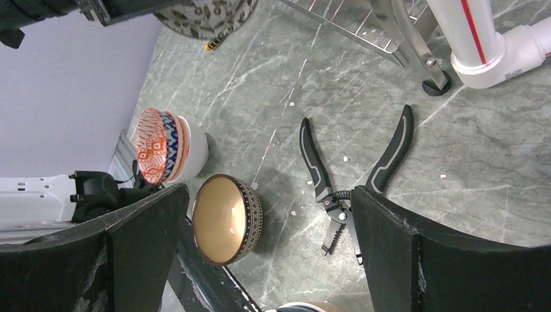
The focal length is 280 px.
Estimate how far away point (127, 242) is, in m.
0.091
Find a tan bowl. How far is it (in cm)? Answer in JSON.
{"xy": [226, 219], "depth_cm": 40.2}
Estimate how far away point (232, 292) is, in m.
0.399
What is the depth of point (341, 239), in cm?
30.3
